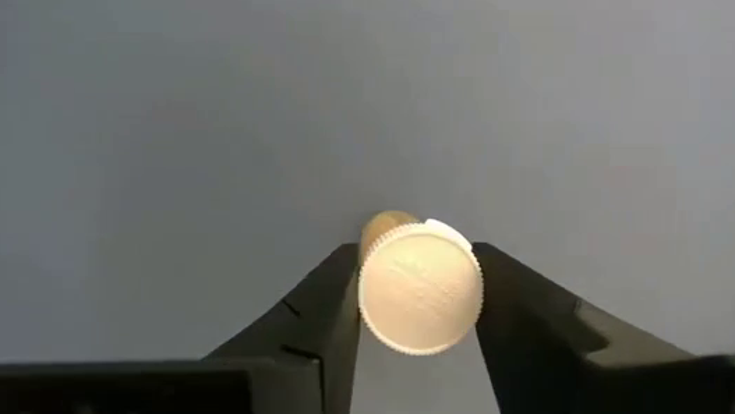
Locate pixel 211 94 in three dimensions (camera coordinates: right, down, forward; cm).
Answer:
(-5.0, -3.6, 14.7)

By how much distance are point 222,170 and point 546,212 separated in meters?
0.113

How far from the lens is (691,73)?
0.167 metres

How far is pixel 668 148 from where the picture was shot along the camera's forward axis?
0.549 feet

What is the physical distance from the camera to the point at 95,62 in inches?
5.60

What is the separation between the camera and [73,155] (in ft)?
0.469

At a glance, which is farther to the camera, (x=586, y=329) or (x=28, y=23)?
(x=28, y=23)

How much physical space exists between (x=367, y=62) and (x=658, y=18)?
11.3cm

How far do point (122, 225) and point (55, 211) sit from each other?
2.0cm

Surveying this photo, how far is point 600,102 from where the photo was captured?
0.535 ft

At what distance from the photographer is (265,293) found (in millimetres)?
153

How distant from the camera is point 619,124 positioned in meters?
0.164

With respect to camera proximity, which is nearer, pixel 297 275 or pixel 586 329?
pixel 586 329

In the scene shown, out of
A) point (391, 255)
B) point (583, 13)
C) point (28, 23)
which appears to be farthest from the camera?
point (583, 13)

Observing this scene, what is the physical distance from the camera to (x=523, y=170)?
0.161m

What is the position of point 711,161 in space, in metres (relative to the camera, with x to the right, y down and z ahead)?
(0.133, -0.018, 0.170)

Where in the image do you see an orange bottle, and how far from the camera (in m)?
(419, 285), 0.089 m

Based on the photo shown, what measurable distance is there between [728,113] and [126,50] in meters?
0.218
